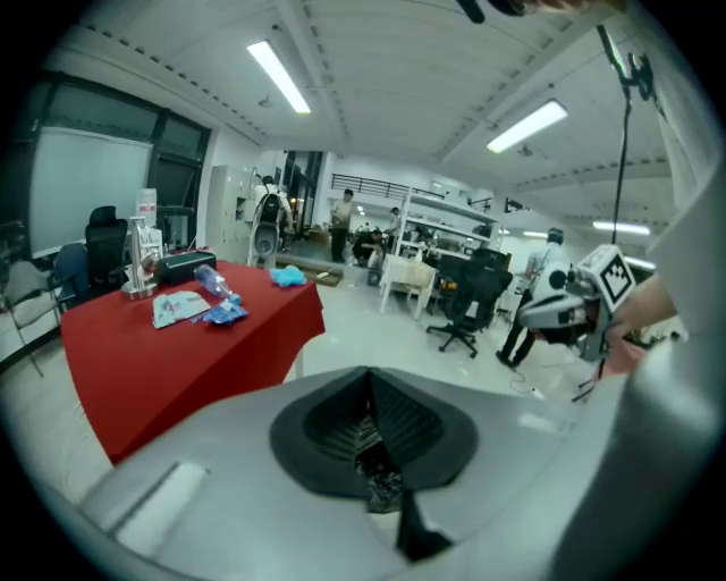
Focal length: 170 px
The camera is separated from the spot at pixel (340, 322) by 76 in.
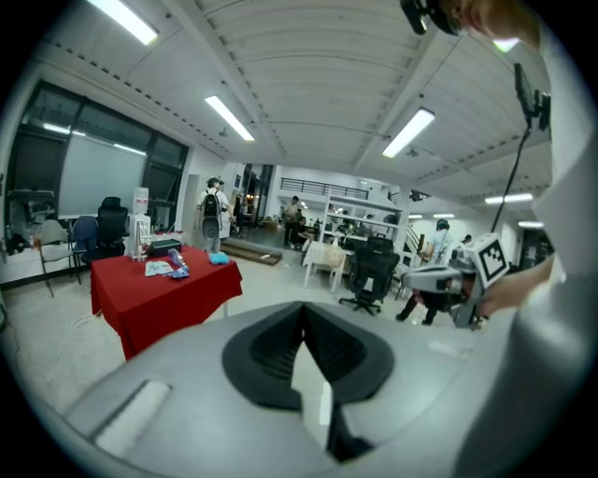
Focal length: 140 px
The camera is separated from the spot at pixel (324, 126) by 85 in.
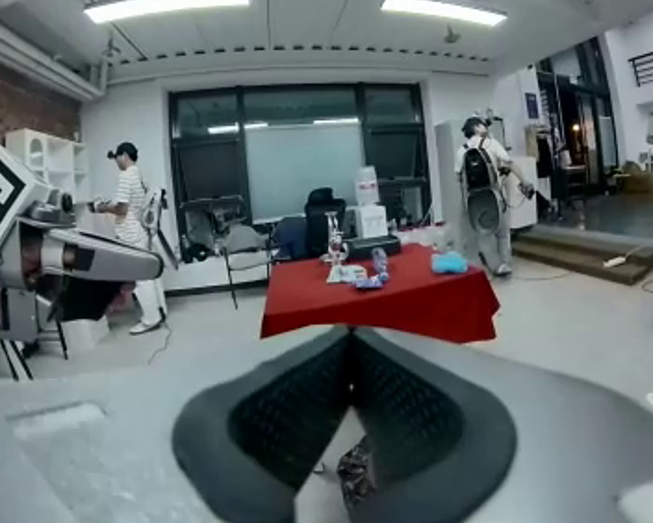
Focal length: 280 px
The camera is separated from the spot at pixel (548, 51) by 89 in.
